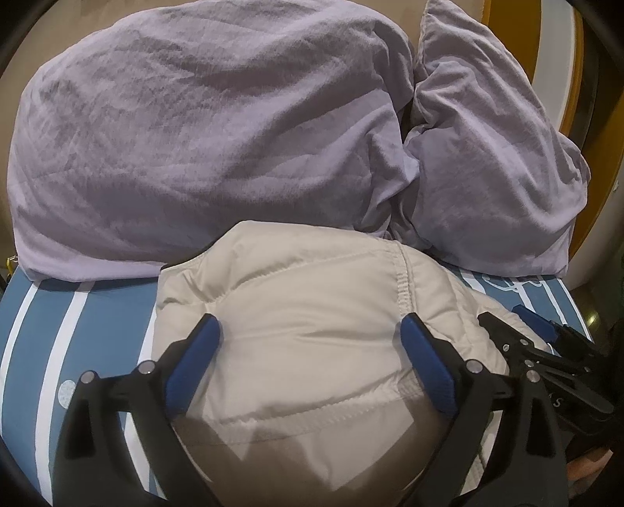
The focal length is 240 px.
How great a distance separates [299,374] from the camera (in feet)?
0.32

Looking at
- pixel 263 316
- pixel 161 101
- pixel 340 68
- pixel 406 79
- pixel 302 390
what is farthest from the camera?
pixel 406 79

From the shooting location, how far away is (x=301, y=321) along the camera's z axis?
111mm

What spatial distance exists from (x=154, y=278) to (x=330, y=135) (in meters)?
0.24

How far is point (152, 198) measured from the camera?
0.17 meters

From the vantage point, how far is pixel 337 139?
0.21 metres

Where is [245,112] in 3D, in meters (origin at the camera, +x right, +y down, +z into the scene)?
(-0.054, -0.117, 0.166)

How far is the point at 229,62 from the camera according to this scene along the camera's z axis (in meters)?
0.14

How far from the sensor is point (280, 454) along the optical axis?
0.247 ft

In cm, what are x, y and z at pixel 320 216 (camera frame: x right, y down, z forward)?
(0.9, -4.0, 24.4)

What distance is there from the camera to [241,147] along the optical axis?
174 mm

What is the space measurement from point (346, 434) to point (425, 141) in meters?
0.29

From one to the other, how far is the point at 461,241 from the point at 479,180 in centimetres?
8.8

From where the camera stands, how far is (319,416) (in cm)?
8.6

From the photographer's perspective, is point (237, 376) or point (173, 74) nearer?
point (237, 376)

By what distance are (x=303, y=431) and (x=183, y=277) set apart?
11.3 cm

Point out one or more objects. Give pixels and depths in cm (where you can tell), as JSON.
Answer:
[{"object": "blue-and-white striped bed", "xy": [98, 312]}, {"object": "beige quilted puffer garment", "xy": [312, 312], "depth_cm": 11.3}]

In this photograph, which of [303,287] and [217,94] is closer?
[303,287]
